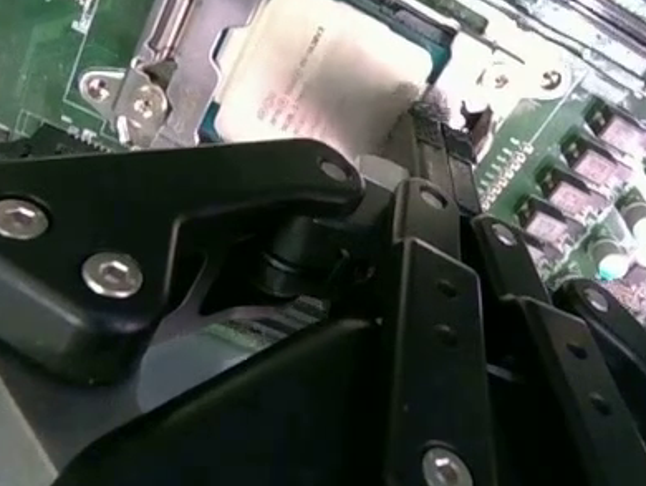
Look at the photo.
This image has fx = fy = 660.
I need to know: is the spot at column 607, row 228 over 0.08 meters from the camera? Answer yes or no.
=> yes
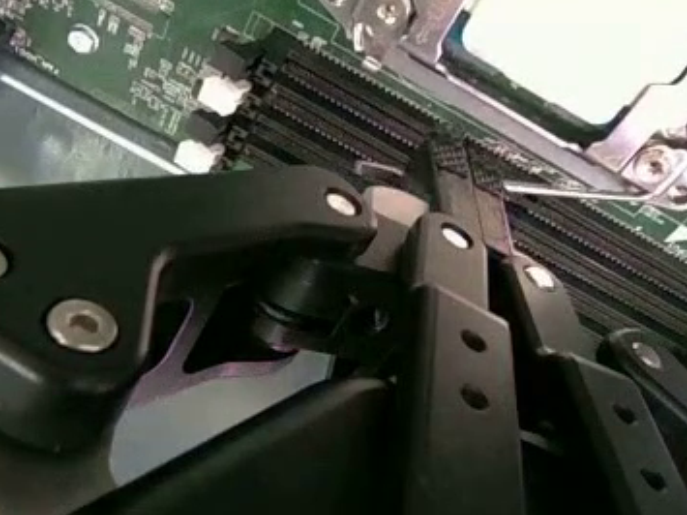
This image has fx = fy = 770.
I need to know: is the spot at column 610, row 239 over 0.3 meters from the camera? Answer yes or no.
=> no
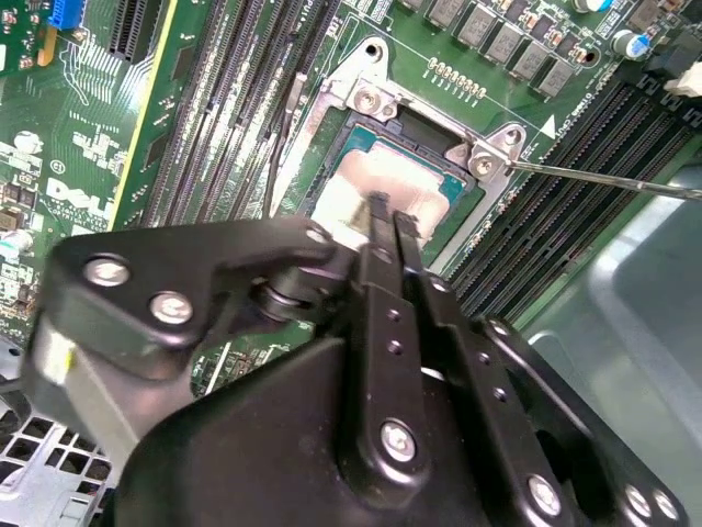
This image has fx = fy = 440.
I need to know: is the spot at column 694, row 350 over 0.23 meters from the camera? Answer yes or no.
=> no
